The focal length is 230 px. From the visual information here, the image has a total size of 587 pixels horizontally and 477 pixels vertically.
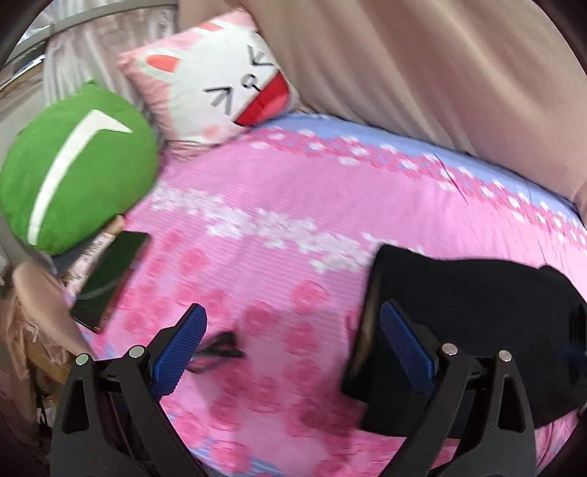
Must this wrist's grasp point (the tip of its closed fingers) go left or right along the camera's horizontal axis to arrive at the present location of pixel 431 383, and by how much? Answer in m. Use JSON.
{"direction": "right", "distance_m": 0.048}

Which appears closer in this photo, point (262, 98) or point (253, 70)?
point (253, 70)

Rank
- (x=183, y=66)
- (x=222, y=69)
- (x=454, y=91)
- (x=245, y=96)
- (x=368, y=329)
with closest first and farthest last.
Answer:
1. (x=368, y=329)
2. (x=454, y=91)
3. (x=183, y=66)
4. (x=222, y=69)
5. (x=245, y=96)

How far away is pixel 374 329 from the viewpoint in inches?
7.15

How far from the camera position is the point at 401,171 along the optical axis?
1.238ft

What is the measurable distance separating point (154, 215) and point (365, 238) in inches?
12.57

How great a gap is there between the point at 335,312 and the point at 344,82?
0.511 meters

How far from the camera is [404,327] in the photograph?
8.5 cm

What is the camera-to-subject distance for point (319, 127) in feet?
1.722

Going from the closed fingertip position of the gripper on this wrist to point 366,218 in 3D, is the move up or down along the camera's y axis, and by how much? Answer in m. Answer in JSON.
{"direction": "up", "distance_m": 0.063}

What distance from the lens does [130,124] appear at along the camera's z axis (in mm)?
314

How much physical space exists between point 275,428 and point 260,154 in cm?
44.1

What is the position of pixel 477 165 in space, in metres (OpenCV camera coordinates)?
(0.470, -0.186, 0.407)

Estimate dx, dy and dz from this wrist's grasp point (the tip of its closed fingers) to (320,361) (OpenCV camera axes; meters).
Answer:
(0.024, 0.070, 0.041)

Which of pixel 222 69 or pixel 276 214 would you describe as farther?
pixel 222 69

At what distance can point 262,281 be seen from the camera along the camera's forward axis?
9.07 inches

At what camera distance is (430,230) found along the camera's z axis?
10.70 inches

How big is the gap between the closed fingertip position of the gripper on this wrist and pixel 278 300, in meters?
0.089

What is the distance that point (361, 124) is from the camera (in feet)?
1.744

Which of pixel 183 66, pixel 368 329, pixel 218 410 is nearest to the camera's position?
pixel 218 410

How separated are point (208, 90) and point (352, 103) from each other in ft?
1.138

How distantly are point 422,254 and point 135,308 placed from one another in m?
0.348

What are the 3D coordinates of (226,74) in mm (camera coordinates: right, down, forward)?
(-144, -361, 386)

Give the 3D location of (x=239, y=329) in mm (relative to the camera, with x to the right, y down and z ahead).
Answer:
(-49, 84, 194)

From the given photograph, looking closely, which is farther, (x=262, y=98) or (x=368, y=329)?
(x=262, y=98)

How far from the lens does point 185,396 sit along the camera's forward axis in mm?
144

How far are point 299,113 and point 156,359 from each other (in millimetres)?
668
